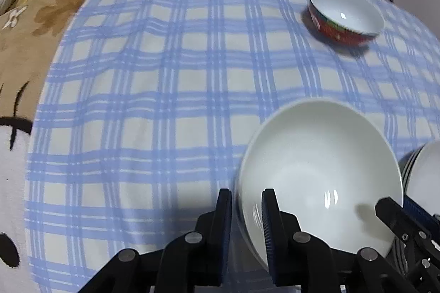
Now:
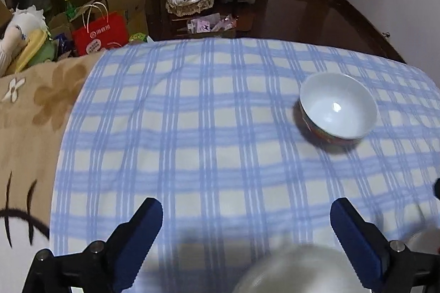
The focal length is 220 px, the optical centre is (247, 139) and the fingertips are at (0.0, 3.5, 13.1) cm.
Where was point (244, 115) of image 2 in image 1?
[254, 11]
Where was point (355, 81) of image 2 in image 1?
out of view
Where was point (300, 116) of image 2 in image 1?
[309, 19]
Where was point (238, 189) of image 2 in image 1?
[247, 68]
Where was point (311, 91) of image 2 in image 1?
out of view
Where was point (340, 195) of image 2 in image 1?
[353, 87]
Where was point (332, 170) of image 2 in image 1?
[342, 65]
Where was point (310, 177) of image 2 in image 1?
[322, 64]
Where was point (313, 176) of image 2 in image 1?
[324, 64]
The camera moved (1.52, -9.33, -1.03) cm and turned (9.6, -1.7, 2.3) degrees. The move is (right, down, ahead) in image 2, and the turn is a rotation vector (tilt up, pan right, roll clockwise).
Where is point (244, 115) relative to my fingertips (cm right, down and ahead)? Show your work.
Same point in image 1: (254, 11)
Lens distortion: too large to triangulate
Depth by eye ≈ 29.3 cm
Right of the camera = (x - centre x) · depth / focal length = (244 - 247) · 29.3 / 220 = -0.4 cm
Down from the camera = (y - centre y) · depth / focal length = (115 - 139) · 29.3 / 220 = -3.2 cm
From the fingertips = (right, down, depth) - fingertips = (-0.4, -3.2, 29.3) - (0.0, 3.5, 13.1) = (-0.4, -6.7, 16.2) cm
Would closing now pinch that exact spot? no
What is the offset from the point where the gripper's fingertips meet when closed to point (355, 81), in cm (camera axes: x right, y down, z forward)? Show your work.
Same point in image 1: out of view, so can't triangulate
Depth by eye ≈ 28.4 cm
Right of the camera ≈ 15.7 cm
Down from the camera ≈ -8.5 cm
From the fingertips = (right, down, depth) - fingertips = (15.7, -8.5, 28.4) - (0.0, 3.5, 13.1) = (15.7, -12.0, 15.3) cm
Would closing now pinch that exact spot? no
